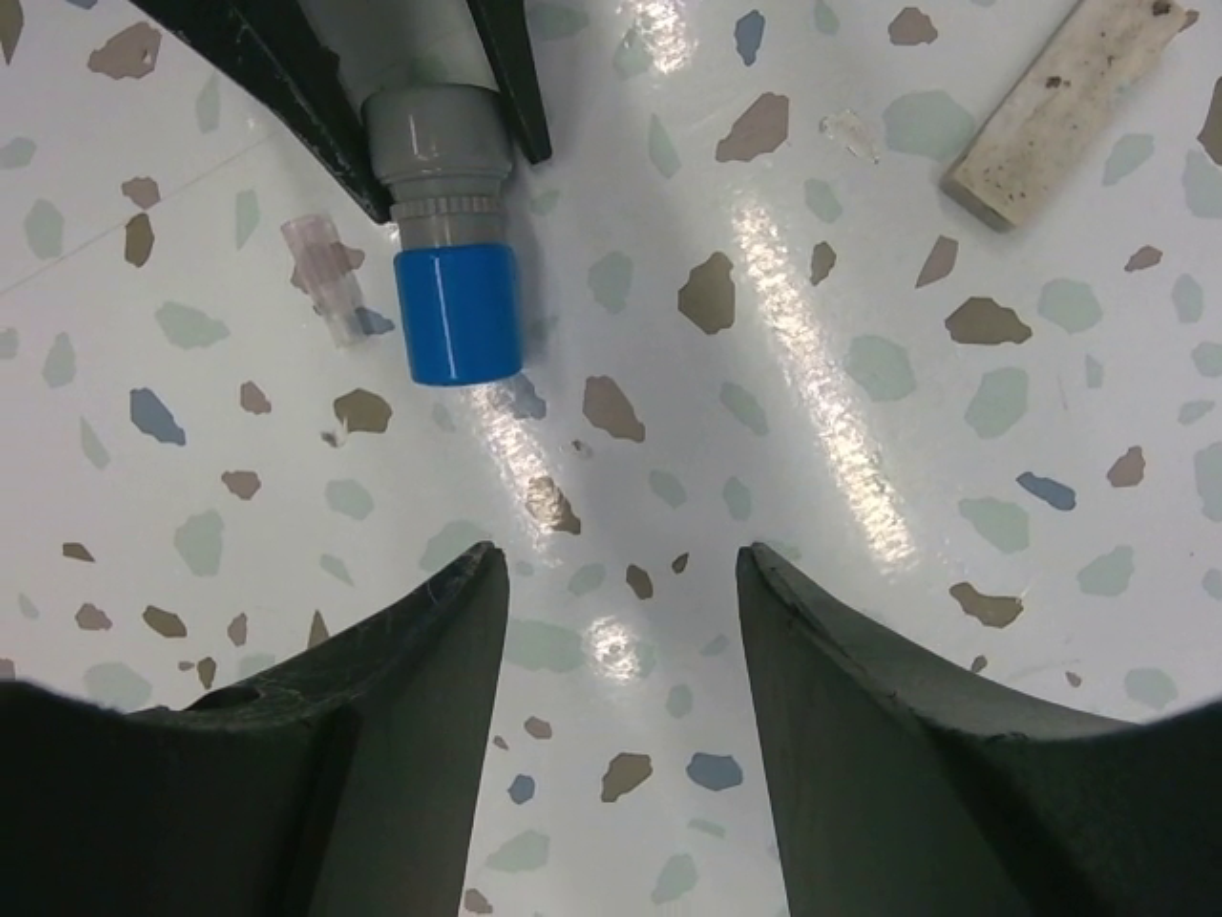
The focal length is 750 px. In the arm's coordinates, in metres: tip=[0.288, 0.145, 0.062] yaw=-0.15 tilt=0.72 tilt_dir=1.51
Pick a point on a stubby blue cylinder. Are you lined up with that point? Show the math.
Stubby blue cylinder: at (455, 287)
Going straight down, the gripper lands at: (635, 506)
Offset right in the picture ~ -0.039 m
Offset up in the picture ~ 0.055 m
Picture right, in the arm's axes = (cos(yaw), sin(yaw)) = (cos(-0.15), sin(-0.15)) = (0.989, -0.149)
Picture up, in the arm's axes = (-sin(yaw), cos(yaw)) = (0.149, 0.989)
Move = offset right * picture right + offset up * picture up = -0.039 * (0.989, -0.149) + 0.055 * (0.149, 0.989) = (-0.030, 0.060) m
New position = tip + move = (0.288, 0.145) + (-0.030, 0.060) = (0.258, 0.205) m
Length of the move = sqrt((-0.030)**2 + 0.060**2) = 0.067 m
Lined up (within 0.02 m)? 0.067 >= 0.02, so no
